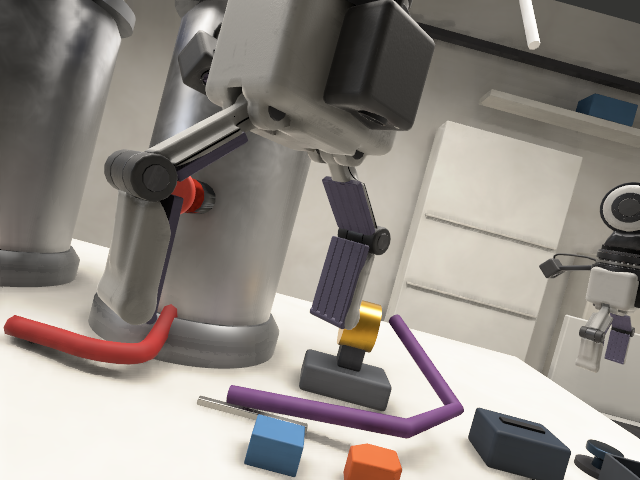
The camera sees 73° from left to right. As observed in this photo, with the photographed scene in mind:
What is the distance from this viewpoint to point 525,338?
2.45 m

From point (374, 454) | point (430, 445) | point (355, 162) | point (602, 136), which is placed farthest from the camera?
point (602, 136)

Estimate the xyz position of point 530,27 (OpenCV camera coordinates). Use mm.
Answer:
(381, -385, 776)

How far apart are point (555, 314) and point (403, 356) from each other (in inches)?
77.56

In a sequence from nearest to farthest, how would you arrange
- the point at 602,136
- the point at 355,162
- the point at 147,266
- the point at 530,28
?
the point at 147,266 < the point at 355,162 < the point at 530,28 < the point at 602,136

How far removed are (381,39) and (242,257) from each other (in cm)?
65.7

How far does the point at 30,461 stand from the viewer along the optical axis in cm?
40.7

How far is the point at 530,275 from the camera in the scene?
243.8cm

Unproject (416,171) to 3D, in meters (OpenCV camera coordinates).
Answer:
(0.600, -0.426, 2.667)

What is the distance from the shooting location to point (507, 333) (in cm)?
244.8

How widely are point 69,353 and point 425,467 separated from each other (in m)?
0.53

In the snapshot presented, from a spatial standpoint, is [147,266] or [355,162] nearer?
[147,266]

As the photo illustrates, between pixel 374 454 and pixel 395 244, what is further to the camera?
pixel 395 244

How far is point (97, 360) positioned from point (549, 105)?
8.540 ft

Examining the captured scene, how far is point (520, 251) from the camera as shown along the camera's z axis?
95.80 inches

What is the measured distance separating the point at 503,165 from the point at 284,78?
253.0 cm

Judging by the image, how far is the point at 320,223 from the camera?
267.7 centimetres

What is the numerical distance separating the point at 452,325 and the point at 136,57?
8.174ft

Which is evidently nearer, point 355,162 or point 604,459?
point 355,162

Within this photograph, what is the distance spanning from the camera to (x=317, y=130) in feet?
0.54

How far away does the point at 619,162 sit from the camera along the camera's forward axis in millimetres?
2666

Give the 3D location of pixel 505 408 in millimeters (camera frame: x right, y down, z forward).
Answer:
(417, 378, 963)

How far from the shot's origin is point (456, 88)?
2.65 metres
